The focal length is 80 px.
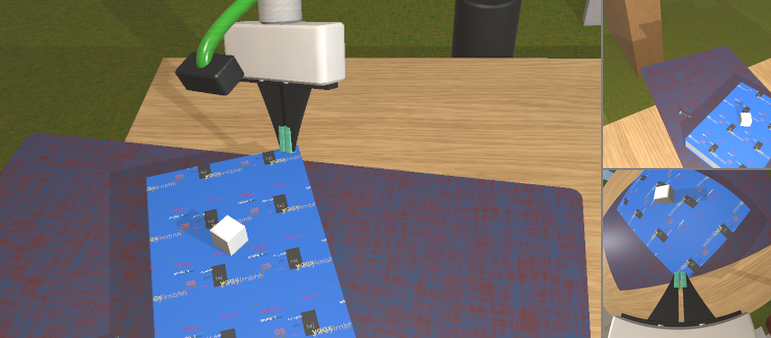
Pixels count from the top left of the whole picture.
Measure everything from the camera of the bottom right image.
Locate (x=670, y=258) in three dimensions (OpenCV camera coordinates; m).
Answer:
(-0.026, 0.007, 0.128)

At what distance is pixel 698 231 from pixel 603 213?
0.404 meters

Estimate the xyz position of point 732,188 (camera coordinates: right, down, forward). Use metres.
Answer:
(0.095, -0.132, 0.114)

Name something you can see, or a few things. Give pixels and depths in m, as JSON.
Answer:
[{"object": "book", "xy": [683, 219], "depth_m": 0.115}, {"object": "cube", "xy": [664, 194], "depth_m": 0.090}]

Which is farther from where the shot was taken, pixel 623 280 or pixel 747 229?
pixel 623 280

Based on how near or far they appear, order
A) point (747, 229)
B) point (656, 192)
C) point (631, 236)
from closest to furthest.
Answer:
point (656, 192), point (747, 229), point (631, 236)

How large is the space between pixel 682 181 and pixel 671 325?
19.5 centimetres

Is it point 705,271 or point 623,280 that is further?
point 623,280

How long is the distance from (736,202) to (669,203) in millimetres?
107

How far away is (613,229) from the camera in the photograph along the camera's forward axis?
7.24 inches

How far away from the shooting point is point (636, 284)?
194 millimetres

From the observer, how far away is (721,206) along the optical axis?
0.331 feet

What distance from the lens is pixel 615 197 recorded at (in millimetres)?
167

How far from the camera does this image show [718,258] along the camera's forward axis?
14.4 cm

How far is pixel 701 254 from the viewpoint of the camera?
0.118m

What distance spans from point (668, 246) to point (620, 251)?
0.176m

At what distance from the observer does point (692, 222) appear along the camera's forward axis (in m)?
0.113

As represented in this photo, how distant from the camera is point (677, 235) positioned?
120mm
